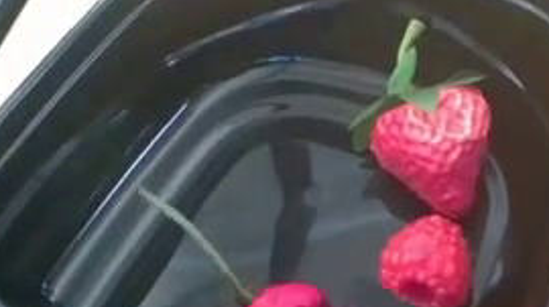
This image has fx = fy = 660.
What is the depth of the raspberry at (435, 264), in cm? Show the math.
Real size ≈ 2.4 cm
Edge pixels: (391, 237), (471, 286)
Size in pixels = sqrt((471 - 391)^2 + (286 - 237)^2) = 94 px
Distance = focal length * real size / size in pixels = 660 * 2.4 / 94 = 16.9 cm
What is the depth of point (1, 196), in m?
0.206
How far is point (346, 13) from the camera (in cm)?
19.8
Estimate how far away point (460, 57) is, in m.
0.187
